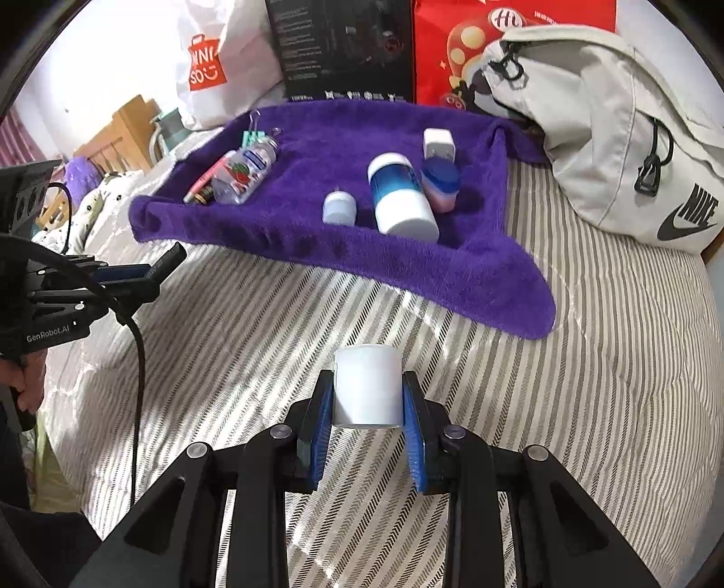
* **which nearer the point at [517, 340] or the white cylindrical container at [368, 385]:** The white cylindrical container at [368, 385].
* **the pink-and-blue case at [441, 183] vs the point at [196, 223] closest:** The pink-and-blue case at [441, 183].
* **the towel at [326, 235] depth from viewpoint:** 15.6 cm.
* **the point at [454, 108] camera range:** 26.2 cm.
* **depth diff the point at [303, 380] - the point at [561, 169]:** -3.9 cm.
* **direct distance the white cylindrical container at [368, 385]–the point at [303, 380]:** 6.1 cm.
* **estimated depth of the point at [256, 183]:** 22.7 cm.
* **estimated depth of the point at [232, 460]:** 6.8 cm.
